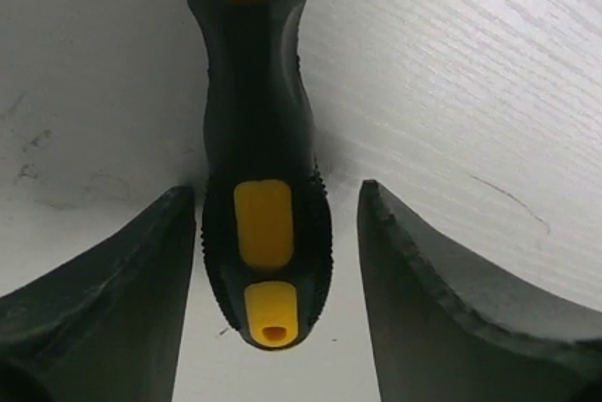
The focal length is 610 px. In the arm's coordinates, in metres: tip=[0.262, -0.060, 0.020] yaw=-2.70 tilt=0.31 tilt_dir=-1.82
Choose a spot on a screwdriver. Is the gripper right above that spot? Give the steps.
Screwdriver: pixel (267, 224)
Where the gripper would land: (265, 185)
Error right in the picture ≈ -0.003 m
Error up in the picture ≈ 0.007 m, after correcting for the viewing angle (in raw pixels, the point is below the landing spot)
Picture right, in the arm's axes = (cos(yaw), sin(yaw)) = (cos(-2.70), sin(-2.70)) = (-0.904, -0.427)
Picture up, in the arm's axes = (-sin(yaw), cos(yaw)) = (0.427, -0.904)
Move = error right × picture right + error up × picture up = -0.003 × (-0.904, -0.427) + 0.007 × (0.427, -0.904) = (0.006, -0.005) m
Goal = tip + move = (0.262, -0.060) + (0.006, -0.005) = (0.268, -0.065) m
Distance to move = √(0.006² + (-0.005)²) = 0.008 m
Lined up (within 0.02 m)? 0.008 < 0.02, so yes
